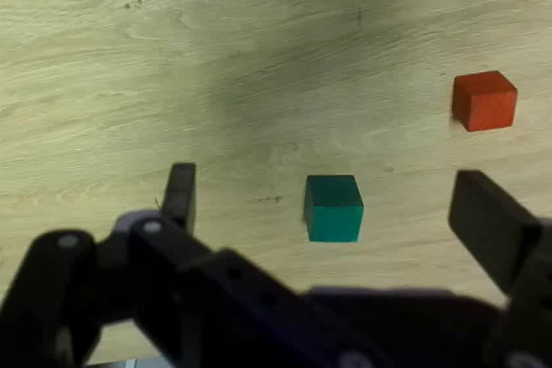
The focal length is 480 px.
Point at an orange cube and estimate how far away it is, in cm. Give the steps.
Position in the image: (485, 100)
Edge pixels: (481, 72), (487, 130)
Span in the image = √((487 - 481)² + (130 - 72)²) = 58 px
Actual span ≈ 5.4 cm
Distance from the camera = focal length × actual span / span in the image = 480 × 5.4 / 58 = 44.7 cm
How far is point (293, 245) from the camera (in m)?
0.571
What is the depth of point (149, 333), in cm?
11.4
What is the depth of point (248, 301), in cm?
8.4
